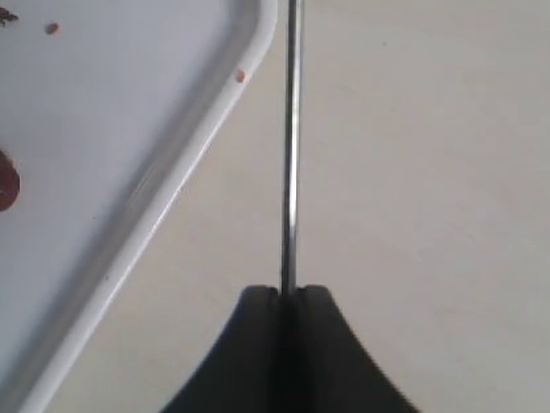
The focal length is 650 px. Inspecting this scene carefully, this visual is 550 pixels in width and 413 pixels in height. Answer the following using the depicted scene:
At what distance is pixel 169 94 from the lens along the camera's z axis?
227 millimetres

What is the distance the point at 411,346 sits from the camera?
0.211 meters

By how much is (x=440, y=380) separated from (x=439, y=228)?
0.155ft

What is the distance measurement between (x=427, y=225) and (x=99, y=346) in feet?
0.379

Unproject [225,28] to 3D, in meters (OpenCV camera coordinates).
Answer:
(-0.018, -0.063, 0.227)

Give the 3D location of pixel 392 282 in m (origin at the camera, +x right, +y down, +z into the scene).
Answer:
(0.038, 0.024, 0.214)

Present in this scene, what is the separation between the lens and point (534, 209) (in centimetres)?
21.2

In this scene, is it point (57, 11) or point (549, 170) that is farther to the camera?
point (57, 11)

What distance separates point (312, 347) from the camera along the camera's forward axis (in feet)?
0.309

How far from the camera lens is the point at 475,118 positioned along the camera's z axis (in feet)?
0.711

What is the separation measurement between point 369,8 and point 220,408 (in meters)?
0.177

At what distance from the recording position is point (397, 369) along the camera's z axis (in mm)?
211

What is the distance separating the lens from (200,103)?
22.4 cm

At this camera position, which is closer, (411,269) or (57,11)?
(411,269)

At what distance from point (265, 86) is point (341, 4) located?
40 millimetres

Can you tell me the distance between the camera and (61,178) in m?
0.228

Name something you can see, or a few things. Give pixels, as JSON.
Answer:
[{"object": "skewer", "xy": [290, 126]}]
